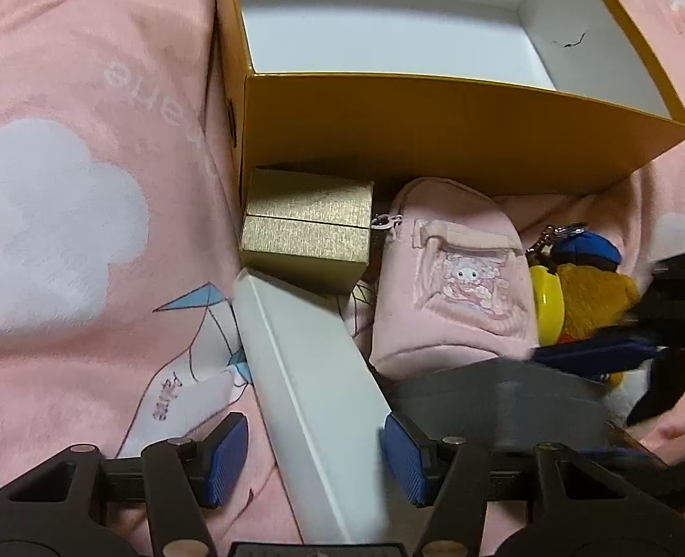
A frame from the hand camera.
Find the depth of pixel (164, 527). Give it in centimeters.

6.2 centimeters

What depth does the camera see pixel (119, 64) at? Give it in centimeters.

17.4 centimeters

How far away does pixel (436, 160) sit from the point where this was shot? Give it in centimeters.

23.1 centimeters

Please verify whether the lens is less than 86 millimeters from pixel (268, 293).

No

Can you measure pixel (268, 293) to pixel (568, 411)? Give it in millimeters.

141 millimeters

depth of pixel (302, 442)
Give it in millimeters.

143 millimeters

